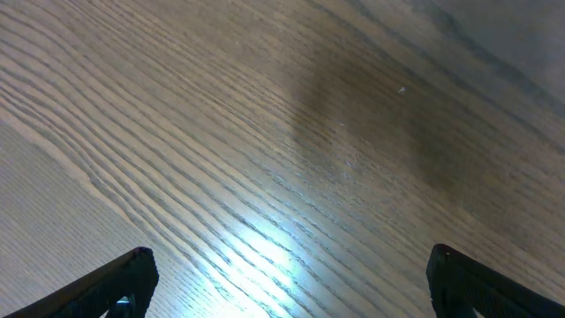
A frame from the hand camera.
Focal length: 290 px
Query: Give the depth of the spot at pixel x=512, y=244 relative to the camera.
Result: 17.0 cm
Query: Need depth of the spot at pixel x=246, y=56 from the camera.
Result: 19.3 cm
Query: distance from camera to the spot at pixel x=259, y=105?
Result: 19.3 cm
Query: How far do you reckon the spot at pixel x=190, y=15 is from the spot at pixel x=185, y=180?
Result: 11.6 cm
